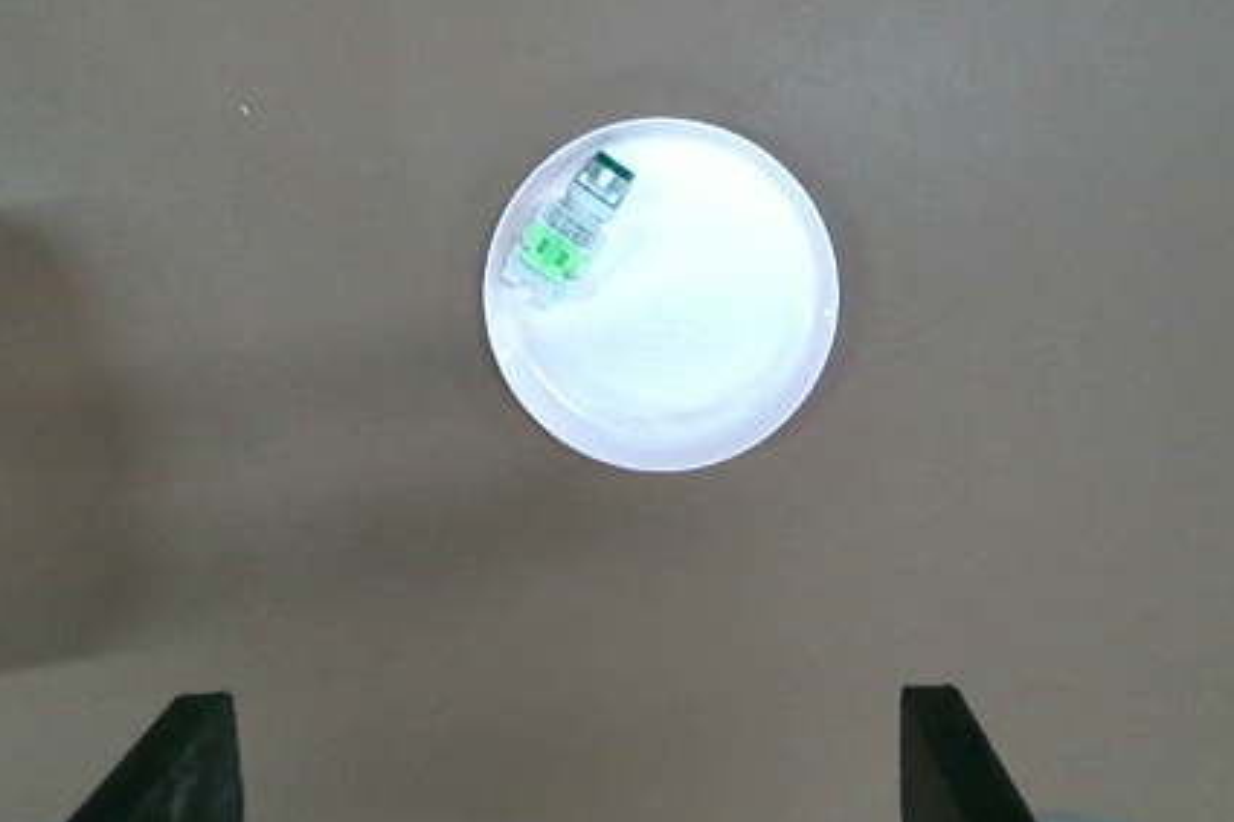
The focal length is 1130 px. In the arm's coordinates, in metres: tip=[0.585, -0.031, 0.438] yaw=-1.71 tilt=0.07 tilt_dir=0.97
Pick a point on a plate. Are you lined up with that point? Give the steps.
Plate: at (686, 341)
Going straight down, the gripper lands at: (668, 342)
Error right in the image ≈ 0.009 m
Error up in the image ≈ 0.000 m
Image right, in the arm's axes = (cos(yaw), sin(yaw)) = (cos(-1.71), sin(-1.71)) = (-0.139, -0.990)
Image up, in the arm's axes = (-sin(yaw), cos(yaw)) = (0.990, -0.139)
Move = error right × image right + error up × image up = 0.009 × (-0.139, -0.990) + 0.000 × (0.990, -0.139) = (-0.001, -0.009) m
Target = tip + move = (0.585, -0.031) + (-0.001, -0.009) = (0.584, -0.040) m
Distance to move = √((-0.001)² + (-0.009)²) = 0.009 m
Lined up (within 0.02 m)? 0.009 < 0.02, so yes
